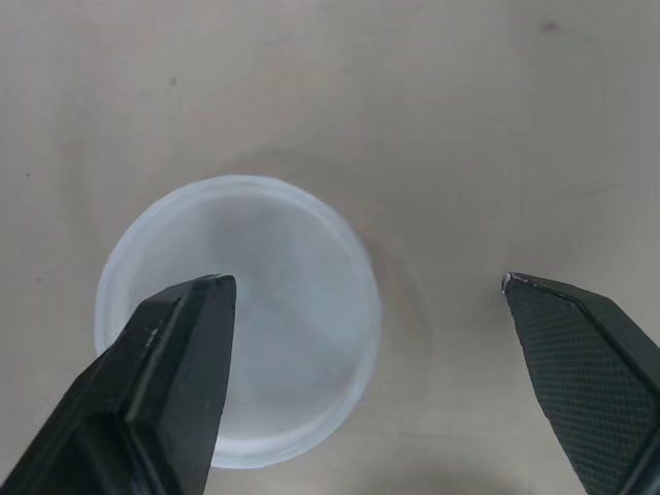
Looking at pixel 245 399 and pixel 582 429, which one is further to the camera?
pixel 245 399

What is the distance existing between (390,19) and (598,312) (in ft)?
0.279

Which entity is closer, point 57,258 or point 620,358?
point 620,358

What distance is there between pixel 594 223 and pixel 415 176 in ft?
0.150

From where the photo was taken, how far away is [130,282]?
0.103m

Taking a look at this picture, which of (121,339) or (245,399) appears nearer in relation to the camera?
(121,339)

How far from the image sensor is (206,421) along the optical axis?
0.238ft

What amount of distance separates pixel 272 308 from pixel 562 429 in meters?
0.068

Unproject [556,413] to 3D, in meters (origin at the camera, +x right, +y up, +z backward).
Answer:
(0.045, -0.033, -0.080)

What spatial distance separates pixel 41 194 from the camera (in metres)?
0.111

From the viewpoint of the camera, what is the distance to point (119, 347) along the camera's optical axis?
2.44 inches

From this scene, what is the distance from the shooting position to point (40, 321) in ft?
0.355

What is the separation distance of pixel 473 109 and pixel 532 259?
0.132 ft

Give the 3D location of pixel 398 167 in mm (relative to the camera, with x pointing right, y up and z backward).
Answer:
(17, 20, -102)

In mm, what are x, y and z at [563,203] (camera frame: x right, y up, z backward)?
(58, 11, -99)

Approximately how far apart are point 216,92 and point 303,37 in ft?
0.090

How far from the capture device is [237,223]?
10.1 centimetres

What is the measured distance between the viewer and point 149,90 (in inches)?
4.34

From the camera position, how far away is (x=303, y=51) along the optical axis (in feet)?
0.350

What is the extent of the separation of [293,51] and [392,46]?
0.026 meters

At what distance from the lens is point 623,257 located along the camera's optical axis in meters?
0.098
